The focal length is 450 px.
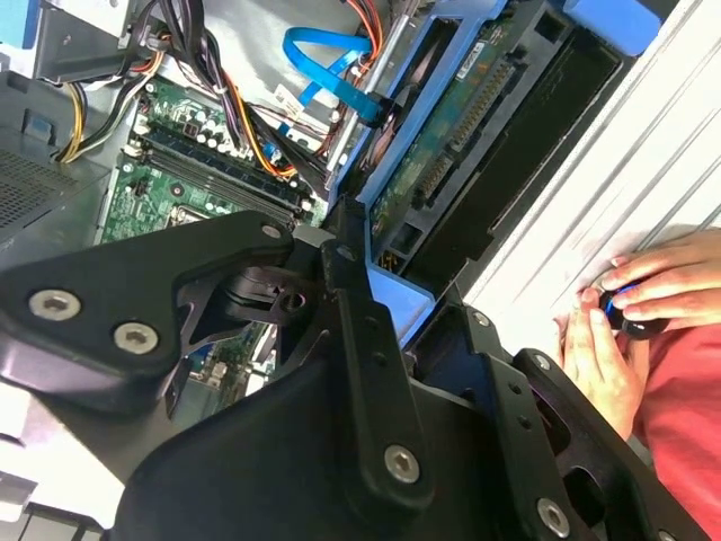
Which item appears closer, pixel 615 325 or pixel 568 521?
pixel 568 521

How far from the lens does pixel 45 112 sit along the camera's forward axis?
36.9cm

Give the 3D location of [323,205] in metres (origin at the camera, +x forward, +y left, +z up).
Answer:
(0.405, 0.032, 0.056)

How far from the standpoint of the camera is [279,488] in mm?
62

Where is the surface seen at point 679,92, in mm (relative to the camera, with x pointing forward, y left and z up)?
(382, -278, 151)

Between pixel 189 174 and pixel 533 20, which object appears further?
pixel 189 174

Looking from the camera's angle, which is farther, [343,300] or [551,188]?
[551,188]

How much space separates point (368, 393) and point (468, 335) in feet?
0.171

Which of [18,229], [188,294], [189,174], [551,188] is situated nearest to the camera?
[188,294]

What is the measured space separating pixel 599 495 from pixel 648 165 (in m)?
0.416

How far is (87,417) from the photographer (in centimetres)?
6.3

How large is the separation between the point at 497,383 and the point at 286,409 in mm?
47

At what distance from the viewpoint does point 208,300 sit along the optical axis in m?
0.105

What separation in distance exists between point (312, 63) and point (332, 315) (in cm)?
16.8

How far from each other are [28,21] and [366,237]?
0.625 feet

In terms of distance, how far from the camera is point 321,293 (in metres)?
0.108

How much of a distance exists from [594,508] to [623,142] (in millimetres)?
402

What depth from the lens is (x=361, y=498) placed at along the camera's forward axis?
0.062 meters

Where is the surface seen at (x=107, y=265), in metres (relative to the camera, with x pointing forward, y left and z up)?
(0.077, 0.044, 0.000)

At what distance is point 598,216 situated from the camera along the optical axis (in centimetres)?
43.9

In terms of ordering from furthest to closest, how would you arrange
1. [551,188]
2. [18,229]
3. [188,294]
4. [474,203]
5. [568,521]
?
[551,188] > [18,229] > [474,203] > [188,294] > [568,521]

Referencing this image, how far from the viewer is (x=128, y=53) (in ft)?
0.936

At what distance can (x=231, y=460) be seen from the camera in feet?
0.204
